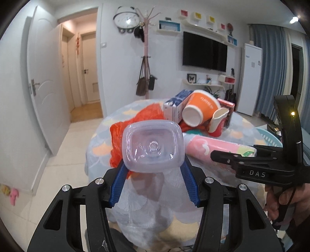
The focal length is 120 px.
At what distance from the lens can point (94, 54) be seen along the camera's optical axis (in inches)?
94.93

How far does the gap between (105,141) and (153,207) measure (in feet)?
0.733

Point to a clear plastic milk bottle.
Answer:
[153,145]

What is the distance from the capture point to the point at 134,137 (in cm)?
10.7

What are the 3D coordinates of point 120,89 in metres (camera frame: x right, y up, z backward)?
(-0.521, 0.592, -1.715)

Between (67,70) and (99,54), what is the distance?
1.558 m

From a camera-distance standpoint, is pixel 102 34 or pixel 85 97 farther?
pixel 85 97

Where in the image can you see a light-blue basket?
[271,136]

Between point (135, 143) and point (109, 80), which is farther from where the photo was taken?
point (109, 80)

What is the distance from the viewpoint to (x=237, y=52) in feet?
5.990

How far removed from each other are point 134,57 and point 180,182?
5.852 ft

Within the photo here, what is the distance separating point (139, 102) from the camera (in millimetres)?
554

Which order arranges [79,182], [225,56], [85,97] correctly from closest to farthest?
[79,182], [225,56], [85,97]

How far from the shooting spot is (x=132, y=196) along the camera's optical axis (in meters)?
0.176

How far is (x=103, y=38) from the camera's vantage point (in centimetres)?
124.9

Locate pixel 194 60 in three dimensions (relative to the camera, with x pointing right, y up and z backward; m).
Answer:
(0.663, 1.143, -1.707)

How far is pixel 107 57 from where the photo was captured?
4.677 ft

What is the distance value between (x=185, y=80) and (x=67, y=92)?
263.8cm

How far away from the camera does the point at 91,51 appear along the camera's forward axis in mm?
2344
